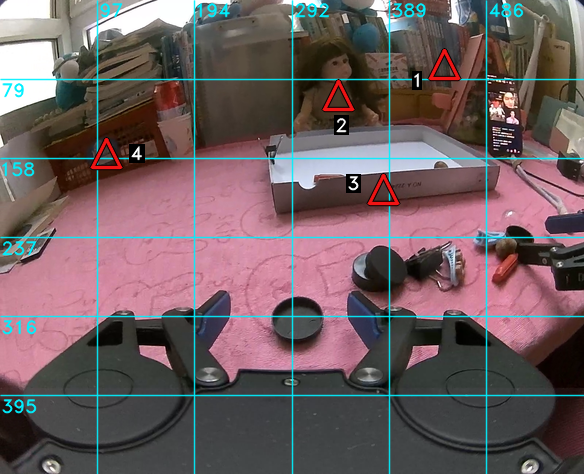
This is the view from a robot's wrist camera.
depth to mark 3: 0.284 m
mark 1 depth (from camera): 0.585 m
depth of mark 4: 0.553 m
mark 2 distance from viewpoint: 0.519 m
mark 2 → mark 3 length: 0.335 m
